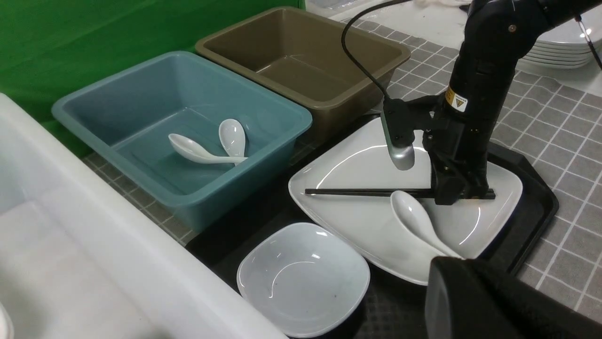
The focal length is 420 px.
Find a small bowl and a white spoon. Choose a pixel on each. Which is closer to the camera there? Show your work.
Small bowl: pixel (304, 272), depth ≈ 47.4 cm
White spoon: pixel (231, 131), depth ≈ 63.6 cm
Compare the depths: 47.4 < 63.6
Answer: small bowl
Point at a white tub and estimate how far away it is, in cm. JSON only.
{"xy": [101, 279], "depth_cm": 47.3}
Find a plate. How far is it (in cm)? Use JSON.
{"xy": [354, 166], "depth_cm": 59.4}
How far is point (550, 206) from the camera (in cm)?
52.9
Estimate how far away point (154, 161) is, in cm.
61.9
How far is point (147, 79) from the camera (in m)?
0.653
